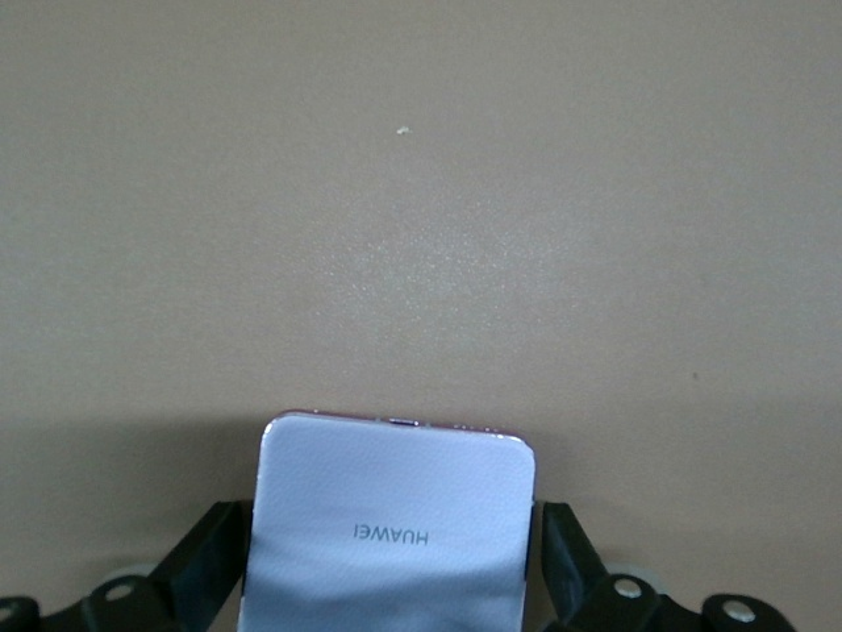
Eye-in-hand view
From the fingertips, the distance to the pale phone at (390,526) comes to 0.035 meters.
